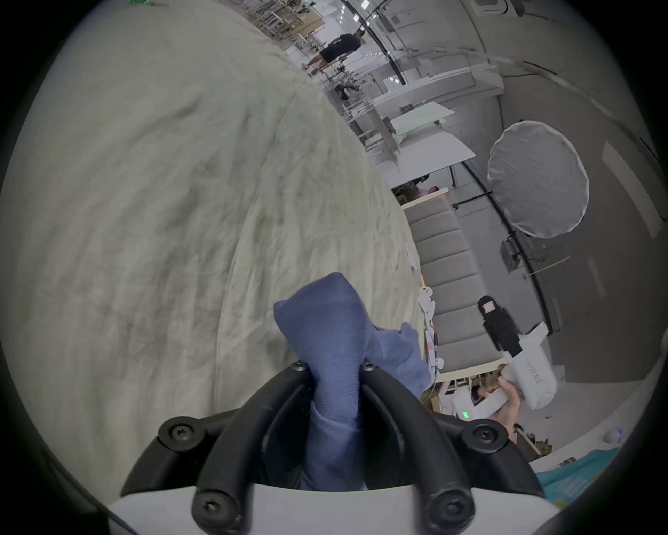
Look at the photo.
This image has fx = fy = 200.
Estimate how far from the lens the surface at x=328, y=201 is. (in centimeters) Use a full sentence. -> In this image, the depth of the surface at x=328, y=201 is roughly 31.0 centimeters.
What's the length of the vector from the surface at x=446, y=159 to the surface at x=236, y=212, in centimeters? Use a full sentence. -> The Euclidean distance from the surface at x=446, y=159 to the surface at x=236, y=212 measures 333.0 centimeters.
Report the depth value at the surface at x=440, y=131. (in centimeters) Use a full sentence. -> Relative to the camera, the surface at x=440, y=131 sits at a depth of 285.8 centimeters.
So how far away from us is the surface at x=236, y=212 in this picture, in centimeters? Use a full sentence. -> The surface at x=236, y=212 sits 14.5 centimeters from the camera.
Let me know the depth of the surface at x=460, y=116. (in centimeters) Use a full sentence. -> The camera depth at the surface at x=460, y=116 is 437.0 centimeters.
Which of the surface at x=260, y=430 and the surface at x=446, y=159 is at the front, depth-wise? Use a full sentence. -> Of the two, the surface at x=260, y=430 and the surface at x=446, y=159, the one nearest the camera is the surface at x=260, y=430.
